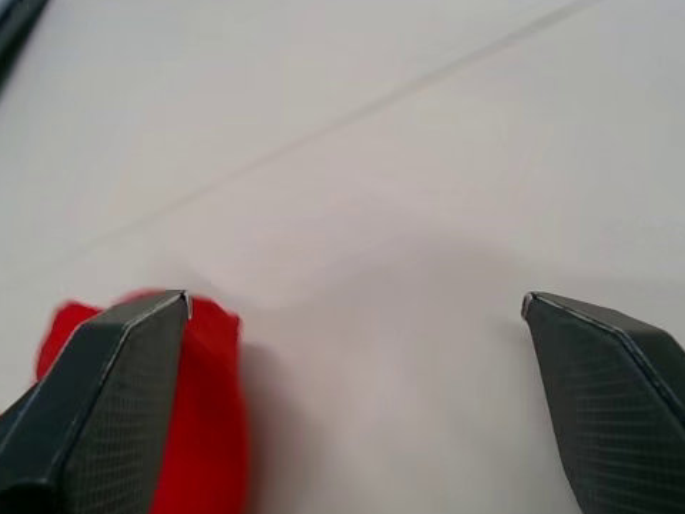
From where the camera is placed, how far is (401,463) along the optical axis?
11.5cm

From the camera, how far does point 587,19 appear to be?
0.542 feet

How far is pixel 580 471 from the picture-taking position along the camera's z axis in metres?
0.08

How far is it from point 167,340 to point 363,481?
0.06 meters

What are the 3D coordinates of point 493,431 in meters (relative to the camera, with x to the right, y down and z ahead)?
(0.029, 0.034, 0.106)

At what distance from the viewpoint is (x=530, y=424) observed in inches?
4.03

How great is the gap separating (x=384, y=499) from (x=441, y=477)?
0.52 inches

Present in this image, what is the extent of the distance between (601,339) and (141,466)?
6.3cm

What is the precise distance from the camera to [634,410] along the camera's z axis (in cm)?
6.7

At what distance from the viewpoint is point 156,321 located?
81 millimetres

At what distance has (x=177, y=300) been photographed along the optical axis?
3.78 inches

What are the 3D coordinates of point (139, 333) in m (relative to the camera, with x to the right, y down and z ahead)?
(-0.027, 0.010, 0.073)

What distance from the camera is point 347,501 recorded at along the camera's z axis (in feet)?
0.38

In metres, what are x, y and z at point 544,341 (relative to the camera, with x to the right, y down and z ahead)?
(0.035, 0.015, 0.096)

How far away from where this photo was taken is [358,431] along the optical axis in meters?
0.12

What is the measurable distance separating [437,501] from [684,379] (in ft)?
0.18

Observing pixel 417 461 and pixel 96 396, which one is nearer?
pixel 96 396

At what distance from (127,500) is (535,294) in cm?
7.4

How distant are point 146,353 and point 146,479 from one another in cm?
1.7
